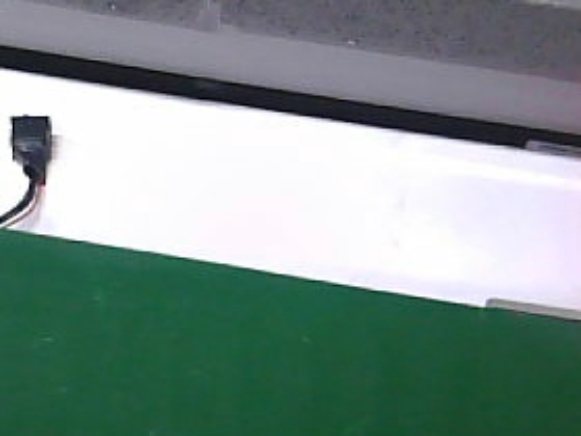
**In three-dimensional space, how far apart are pixel [252, 364] and pixel [347, 19], in inches? Just the number.**
8.3

**Guess how far pixel [133, 308] is from the lens. (in inches) Just the number.**
14.9

**Which of pixel [102, 418] and pixel [347, 19] is the camera farther from?**
pixel [347, 19]

